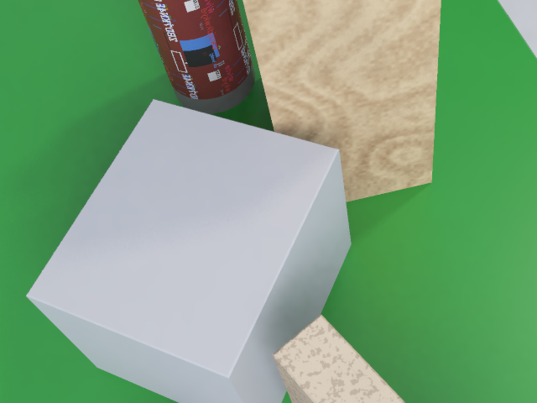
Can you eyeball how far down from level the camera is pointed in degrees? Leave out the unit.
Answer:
56
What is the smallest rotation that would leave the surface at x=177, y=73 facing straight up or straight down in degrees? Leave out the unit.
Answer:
90
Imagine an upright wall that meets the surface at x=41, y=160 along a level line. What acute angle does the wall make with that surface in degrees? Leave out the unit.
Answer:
90
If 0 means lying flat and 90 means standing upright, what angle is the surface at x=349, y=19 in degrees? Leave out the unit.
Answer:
90
